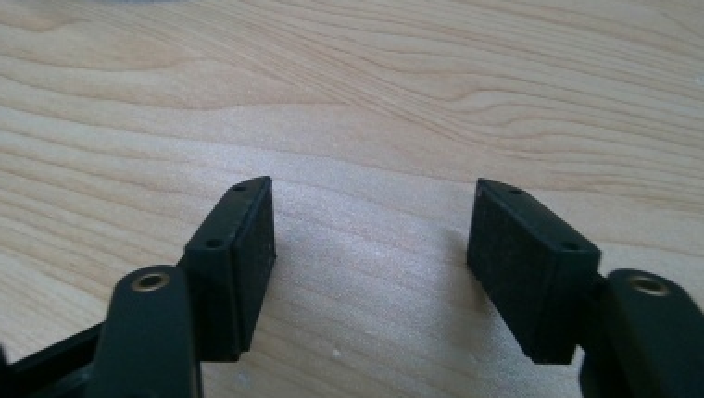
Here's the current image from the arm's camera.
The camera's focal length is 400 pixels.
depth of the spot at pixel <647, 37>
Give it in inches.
about 6.1 inches

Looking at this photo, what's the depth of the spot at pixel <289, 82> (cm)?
about 13.8 centimeters

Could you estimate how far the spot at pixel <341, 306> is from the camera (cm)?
about 10.2 centimeters

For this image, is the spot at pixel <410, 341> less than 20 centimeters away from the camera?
yes

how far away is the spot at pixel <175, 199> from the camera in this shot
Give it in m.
about 0.115 meters

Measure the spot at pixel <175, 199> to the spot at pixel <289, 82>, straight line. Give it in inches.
about 2.2 inches

